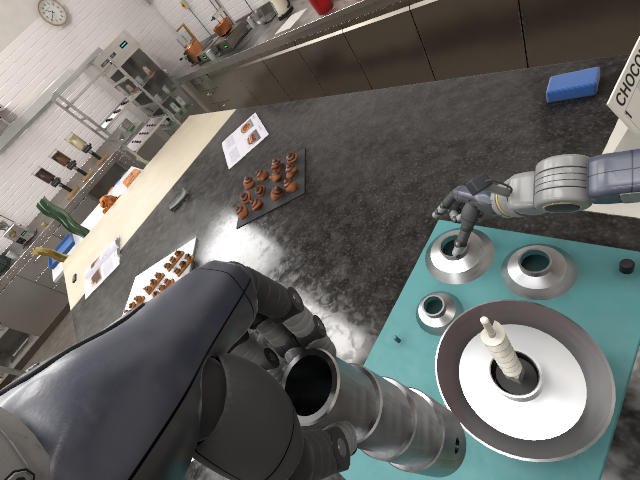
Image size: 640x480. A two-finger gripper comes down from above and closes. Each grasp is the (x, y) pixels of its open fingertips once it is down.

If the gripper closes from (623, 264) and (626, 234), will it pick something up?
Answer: No

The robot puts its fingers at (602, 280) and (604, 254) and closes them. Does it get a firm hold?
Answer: No

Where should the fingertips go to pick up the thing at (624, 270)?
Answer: [[626, 284], [628, 253]]

